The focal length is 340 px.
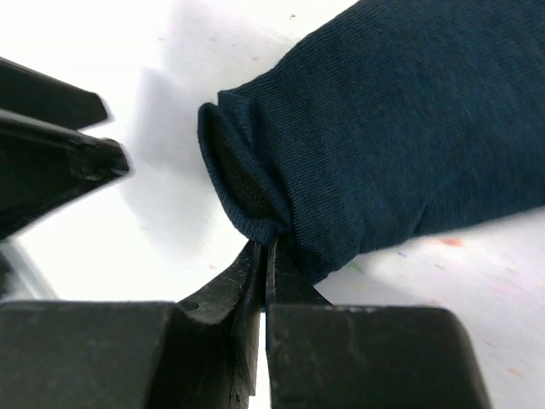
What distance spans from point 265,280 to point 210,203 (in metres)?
0.081

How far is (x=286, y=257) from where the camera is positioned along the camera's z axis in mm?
114

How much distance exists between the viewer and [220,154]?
0.472 feet

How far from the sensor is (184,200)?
181 mm

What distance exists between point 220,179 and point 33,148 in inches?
2.59

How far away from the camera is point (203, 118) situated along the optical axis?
14.3cm

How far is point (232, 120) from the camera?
139mm

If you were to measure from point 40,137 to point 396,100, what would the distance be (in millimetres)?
114

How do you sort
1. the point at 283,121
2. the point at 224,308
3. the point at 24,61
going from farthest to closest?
the point at 24,61, the point at 283,121, the point at 224,308

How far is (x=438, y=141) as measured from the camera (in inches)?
4.29

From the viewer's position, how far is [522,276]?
0.110m

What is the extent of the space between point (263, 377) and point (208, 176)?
0.396 ft

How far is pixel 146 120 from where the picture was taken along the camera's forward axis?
0.183 metres

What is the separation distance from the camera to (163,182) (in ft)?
0.613

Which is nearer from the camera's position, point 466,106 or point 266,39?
point 466,106

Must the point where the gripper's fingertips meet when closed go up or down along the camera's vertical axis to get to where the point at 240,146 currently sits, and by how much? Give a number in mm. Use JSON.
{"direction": "up", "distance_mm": 41}

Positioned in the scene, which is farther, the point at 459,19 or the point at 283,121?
the point at 283,121

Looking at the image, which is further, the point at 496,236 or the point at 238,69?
the point at 238,69

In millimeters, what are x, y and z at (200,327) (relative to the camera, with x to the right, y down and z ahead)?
(-10, 16, 43)

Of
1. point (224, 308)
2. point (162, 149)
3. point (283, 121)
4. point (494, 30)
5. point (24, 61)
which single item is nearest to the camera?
point (224, 308)

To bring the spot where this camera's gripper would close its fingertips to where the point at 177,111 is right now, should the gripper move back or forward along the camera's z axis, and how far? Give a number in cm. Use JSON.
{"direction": "forward", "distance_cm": 2.1}

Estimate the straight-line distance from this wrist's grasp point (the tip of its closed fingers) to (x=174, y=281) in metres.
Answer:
0.082

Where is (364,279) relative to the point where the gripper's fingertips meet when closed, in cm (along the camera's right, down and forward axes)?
(4.0, 1.3, -1.0)

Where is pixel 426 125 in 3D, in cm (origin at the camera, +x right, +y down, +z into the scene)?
(4.9, -2.5, 11.0)

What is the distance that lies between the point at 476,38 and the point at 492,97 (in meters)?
0.018

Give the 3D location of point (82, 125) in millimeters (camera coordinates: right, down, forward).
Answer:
(-92, -36, 155)

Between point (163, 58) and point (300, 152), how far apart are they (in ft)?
0.308
